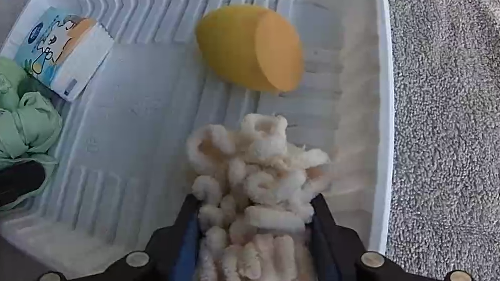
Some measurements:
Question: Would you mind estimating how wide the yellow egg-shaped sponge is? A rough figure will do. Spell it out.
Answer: Forty-seven millimetres.

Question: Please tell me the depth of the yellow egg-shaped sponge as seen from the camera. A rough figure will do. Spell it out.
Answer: One hundred twenty-three millimetres.

